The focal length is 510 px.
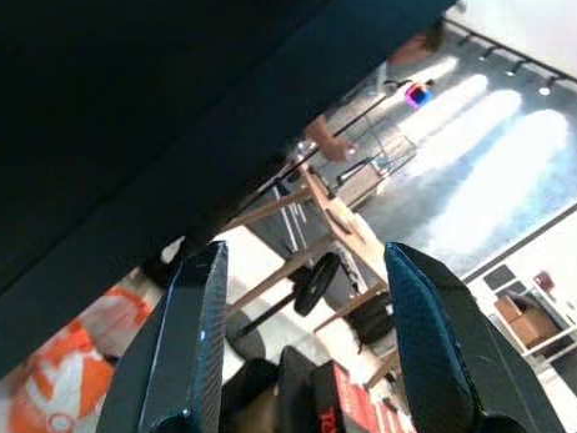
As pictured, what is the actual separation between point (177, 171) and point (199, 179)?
0.039 m

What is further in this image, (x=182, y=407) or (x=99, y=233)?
(x=99, y=233)

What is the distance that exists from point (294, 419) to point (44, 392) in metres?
0.562

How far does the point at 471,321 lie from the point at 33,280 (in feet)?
3.136

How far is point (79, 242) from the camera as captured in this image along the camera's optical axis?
34.52 inches

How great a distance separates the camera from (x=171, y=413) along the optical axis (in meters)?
0.069

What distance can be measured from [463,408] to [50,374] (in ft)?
3.912

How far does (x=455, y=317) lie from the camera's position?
0.281 feet

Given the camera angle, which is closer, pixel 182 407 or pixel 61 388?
pixel 182 407

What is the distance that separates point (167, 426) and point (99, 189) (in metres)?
0.832

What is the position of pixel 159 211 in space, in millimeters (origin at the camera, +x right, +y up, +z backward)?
(-227, 9, -881)

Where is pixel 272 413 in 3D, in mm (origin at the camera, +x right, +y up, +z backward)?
(-30, -369, -969)

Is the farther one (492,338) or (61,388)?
(61,388)

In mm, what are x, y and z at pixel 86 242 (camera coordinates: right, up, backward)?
(-355, -46, -880)

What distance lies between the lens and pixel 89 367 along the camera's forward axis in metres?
1.113

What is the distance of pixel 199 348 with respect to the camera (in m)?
0.079

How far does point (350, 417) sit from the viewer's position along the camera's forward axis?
94.3cm

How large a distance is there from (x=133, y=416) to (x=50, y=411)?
1.185 meters

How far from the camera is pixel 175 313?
0.085 meters

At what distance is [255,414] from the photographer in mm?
983

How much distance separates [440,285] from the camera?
3.72 inches
